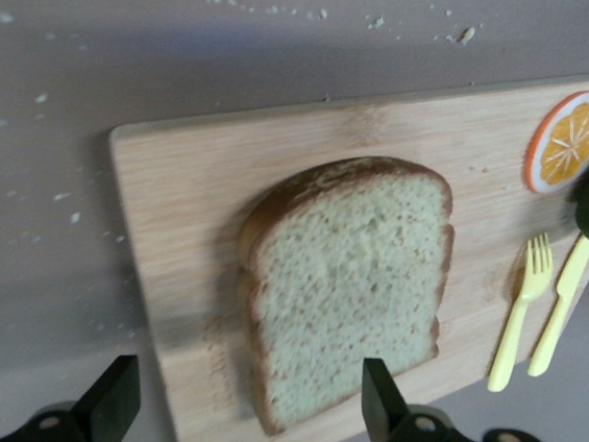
The off-center distance of the cutting board at pixel (x=193, y=174) from the gripper centerline is 0.8 inches to the left.
From the viewpoint of this photo, the cutting board at pixel (x=193, y=174) is 5.8 inches away.
Lining the jaws up with the orange slice at pixel (x=568, y=138) requires a translation of 6.6 inches to the right and 3.9 inches up.
